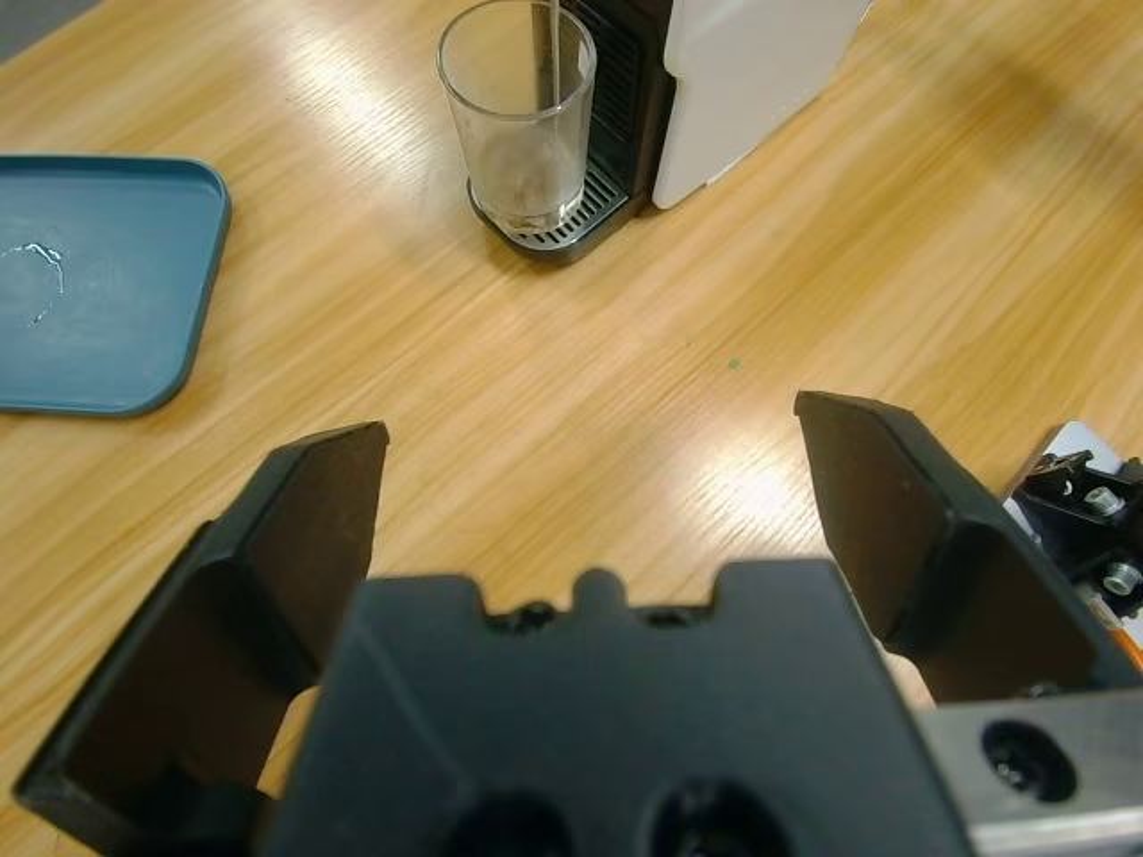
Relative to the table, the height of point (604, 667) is 24.6 cm.
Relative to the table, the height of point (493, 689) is 24.6 cm.
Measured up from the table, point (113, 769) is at 23.3 cm.
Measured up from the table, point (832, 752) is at 25.2 cm.
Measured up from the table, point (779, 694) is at 24.9 cm.
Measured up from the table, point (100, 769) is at 23.5 cm.
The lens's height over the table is 29.8 cm.
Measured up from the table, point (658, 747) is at 25.1 cm.
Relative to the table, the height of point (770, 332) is 0.0 cm.
